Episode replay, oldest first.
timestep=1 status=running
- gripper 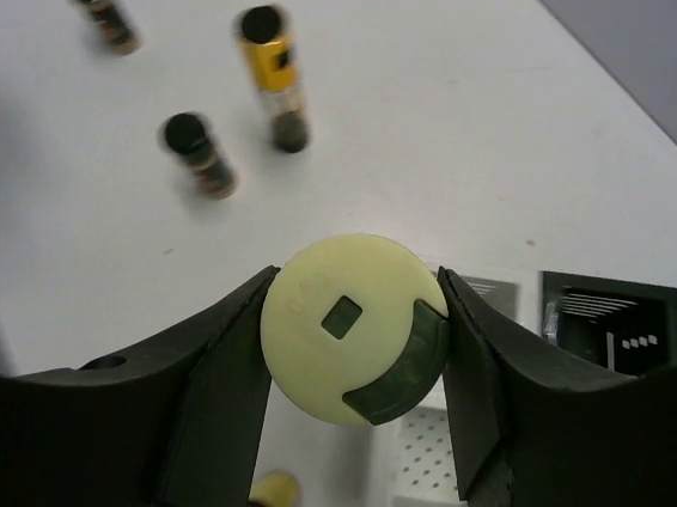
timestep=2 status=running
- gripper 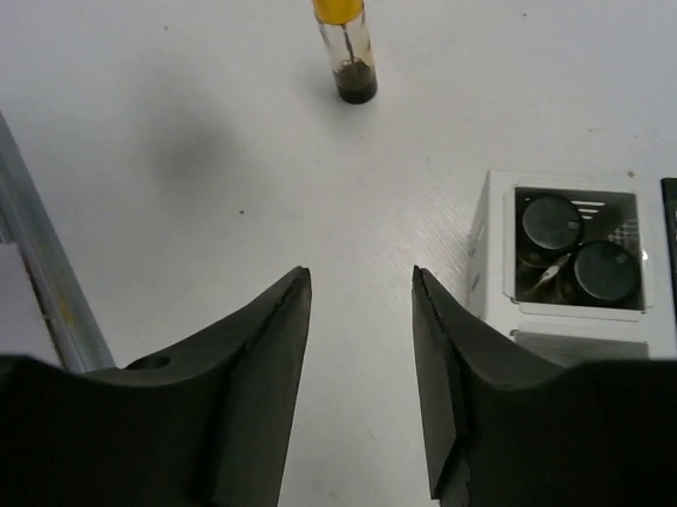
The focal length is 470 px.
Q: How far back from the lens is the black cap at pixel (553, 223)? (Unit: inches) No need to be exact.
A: approximately 11 in
